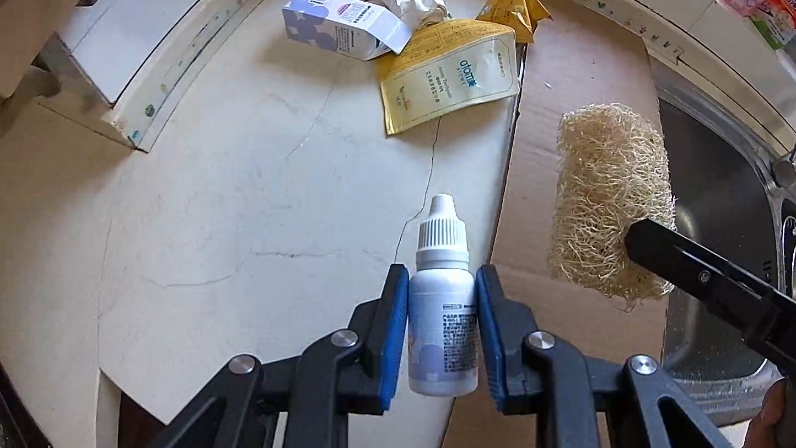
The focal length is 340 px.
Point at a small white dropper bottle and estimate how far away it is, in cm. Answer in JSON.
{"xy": [442, 313], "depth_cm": 10.5}
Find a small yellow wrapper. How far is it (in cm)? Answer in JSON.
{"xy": [513, 12], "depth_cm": 26.0}
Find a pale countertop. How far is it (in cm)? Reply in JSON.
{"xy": [229, 214], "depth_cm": 20.5}
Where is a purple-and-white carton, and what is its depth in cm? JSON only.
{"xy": [339, 29], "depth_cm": 24.4}
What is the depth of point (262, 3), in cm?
28.4
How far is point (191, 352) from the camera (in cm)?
16.5
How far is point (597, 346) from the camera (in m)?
0.20
